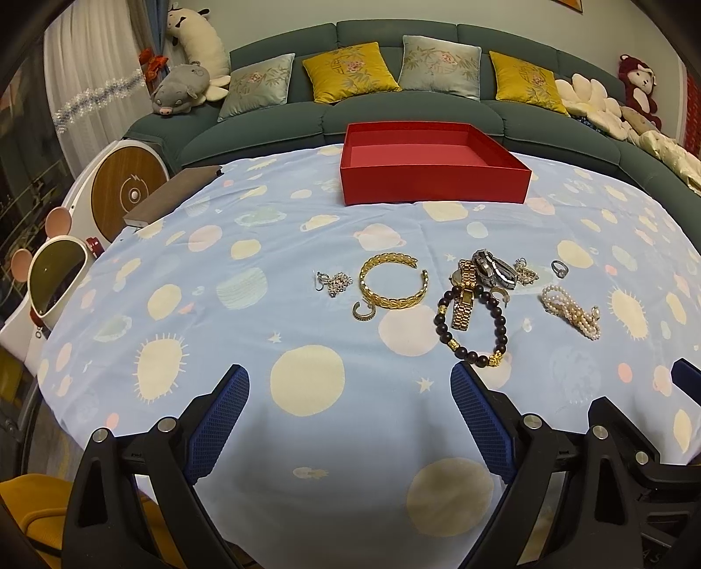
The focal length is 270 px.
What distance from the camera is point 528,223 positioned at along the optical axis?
0.866ft

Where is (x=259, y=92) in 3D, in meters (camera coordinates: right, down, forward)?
(-0.475, -1.034, 1.044)

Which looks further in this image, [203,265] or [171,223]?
[171,223]

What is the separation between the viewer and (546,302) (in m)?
0.188

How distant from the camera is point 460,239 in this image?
25.3cm

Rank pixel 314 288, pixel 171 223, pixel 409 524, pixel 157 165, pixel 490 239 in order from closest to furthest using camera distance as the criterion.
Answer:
pixel 409 524, pixel 314 288, pixel 490 239, pixel 171 223, pixel 157 165

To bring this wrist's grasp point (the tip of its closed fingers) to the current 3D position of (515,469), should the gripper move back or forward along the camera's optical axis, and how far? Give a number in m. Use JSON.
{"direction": "back", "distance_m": 0.077}

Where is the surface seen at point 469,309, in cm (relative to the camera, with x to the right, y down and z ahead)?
(9.0, 1.1, 19.4)

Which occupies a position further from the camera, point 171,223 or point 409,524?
point 171,223

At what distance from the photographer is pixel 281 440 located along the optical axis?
0.478 ft

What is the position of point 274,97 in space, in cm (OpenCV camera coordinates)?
(-38.8, -98.4, 105.8)

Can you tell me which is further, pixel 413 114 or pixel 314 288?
pixel 413 114

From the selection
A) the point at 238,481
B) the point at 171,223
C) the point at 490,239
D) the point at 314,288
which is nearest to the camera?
the point at 238,481

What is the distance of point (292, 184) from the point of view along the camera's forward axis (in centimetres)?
38.3

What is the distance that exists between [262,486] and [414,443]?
9.4 cm

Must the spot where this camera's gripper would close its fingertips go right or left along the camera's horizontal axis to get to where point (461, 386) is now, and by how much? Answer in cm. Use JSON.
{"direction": "right", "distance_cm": 4.6}

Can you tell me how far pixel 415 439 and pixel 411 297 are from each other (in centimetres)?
10.4

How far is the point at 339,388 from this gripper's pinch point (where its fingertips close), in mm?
46

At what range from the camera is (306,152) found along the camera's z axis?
1.555 ft

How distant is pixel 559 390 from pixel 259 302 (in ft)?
0.807

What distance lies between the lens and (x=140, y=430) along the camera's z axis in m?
0.145

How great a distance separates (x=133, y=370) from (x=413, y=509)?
25.0 cm

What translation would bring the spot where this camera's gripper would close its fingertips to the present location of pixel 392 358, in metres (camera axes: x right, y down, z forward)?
(0.027, 0.008, 0.047)

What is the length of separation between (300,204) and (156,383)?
26.8cm

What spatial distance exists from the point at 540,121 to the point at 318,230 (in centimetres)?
113.8

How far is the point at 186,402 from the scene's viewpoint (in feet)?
0.532

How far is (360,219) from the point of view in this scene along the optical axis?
29.2 cm
